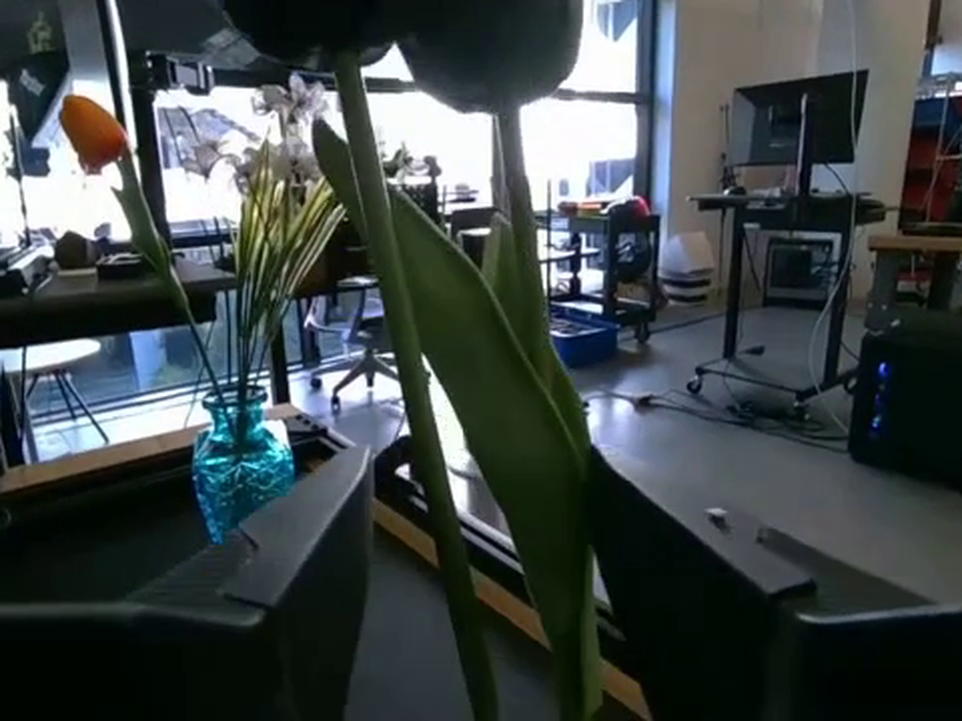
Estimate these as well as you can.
the stem @ x=377, y=213 left/right of gripper:
Left
the orange-yellow tulip @ x=91, y=129 left/right from fingers:
220 mm to the left
tool-frame up/down offset to the dark tulip @ x=488, y=49:
67 mm up
wrist frame vert delta from the gripper axis to the stem @ x=377, y=213:
41 mm up
